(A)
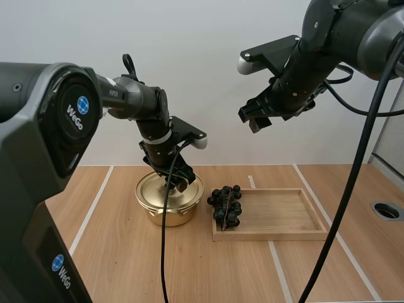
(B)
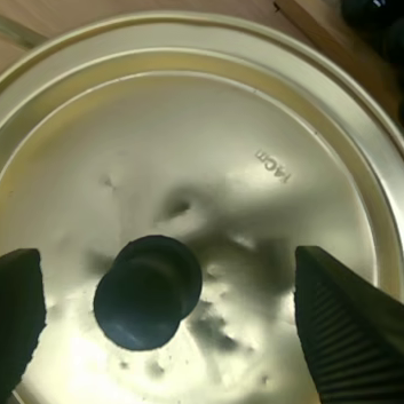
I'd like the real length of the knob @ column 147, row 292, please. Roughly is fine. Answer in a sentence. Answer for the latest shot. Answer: End to end, the knob @ column 147, row 292 spans about 0.03 m.
